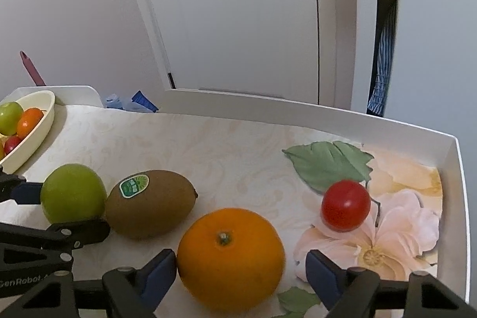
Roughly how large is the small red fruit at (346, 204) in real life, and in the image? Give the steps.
Real span ≈ 3.4 cm
Edge pixels: (327, 225), (363, 186)
Span in the image = √((363 - 327)² + (225 - 186)²) = 53 px
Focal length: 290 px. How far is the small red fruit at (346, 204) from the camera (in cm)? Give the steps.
Depth = focal length × real span / span in the image = 290 × 3.4 / 53 = 18.6 cm
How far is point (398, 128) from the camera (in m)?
0.193
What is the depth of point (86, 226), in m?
0.180
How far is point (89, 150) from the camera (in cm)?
28.5
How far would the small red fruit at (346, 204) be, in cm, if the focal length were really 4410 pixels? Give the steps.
Depth = focal length × real span / span in the image = 4410 × 3.4 / 53 = 282.9 cm
